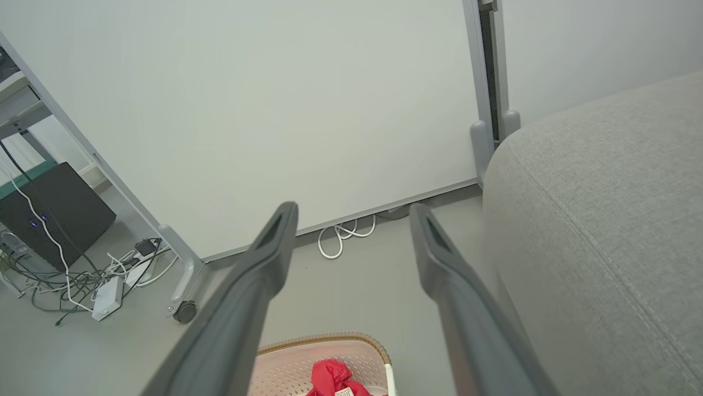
Operator: Estimate the camera's range to the point at (213, 13). (Unit: mm)
Robot: 570 mm.
Operator: distance from camera to the point at (74, 285), in mm?
Robot: 1323 mm.
Operator: Depth estimate for the point at (603, 211), please. (Unit: mm)
Robot: 248 mm.
Operator: Quick one: depth of the point at (538, 146), in mm?
Robot: 365 mm.
Operator: The point at (178, 261) closer than the point at (50, 292)? Reply YES or NO.
Robot: YES.
Operator: The point at (324, 300) closer than 400 mm to the lens? Reply YES or NO.
Robot: NO.
